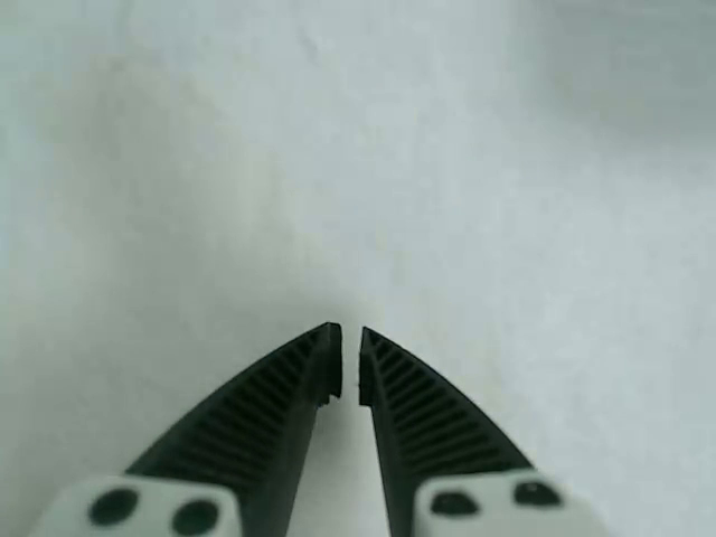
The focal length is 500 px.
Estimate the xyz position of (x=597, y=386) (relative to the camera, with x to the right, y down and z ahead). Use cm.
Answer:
(5.9, 3.1, 13.2)

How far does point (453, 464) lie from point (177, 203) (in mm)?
105

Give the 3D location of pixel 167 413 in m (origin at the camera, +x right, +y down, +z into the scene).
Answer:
(-0.055, 0.040, 0.139)

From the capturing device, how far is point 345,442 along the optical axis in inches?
5.30

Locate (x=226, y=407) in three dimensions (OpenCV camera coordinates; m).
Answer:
(-0.028, 0.027, 0.098)

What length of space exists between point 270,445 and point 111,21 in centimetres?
13.6

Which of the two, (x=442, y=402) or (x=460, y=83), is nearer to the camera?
(x=442, y=402)

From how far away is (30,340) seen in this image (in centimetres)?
14.3

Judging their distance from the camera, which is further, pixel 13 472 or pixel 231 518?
pixel 13 472

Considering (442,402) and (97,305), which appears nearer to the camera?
(442,402)

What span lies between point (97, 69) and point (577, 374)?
16.2cm

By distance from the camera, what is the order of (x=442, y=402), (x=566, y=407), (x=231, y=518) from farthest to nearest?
(x=566, y=407)
(x=442, y=402)
(x=231, y=518)

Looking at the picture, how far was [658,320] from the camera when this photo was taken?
13.2 centimetres

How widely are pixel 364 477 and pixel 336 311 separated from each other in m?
0.044

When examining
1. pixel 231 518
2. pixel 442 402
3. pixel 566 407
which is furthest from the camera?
pixel 566 407

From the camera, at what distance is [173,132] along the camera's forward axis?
0.147 metres

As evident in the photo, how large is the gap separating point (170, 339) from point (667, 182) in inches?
5.58

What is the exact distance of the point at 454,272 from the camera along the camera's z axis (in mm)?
137

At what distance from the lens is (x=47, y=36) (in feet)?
0.499

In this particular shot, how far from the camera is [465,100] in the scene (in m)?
0.142

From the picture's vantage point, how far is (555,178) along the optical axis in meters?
0.138

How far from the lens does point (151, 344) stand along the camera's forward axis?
0.141 metres

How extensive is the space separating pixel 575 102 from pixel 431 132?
1.59 inches
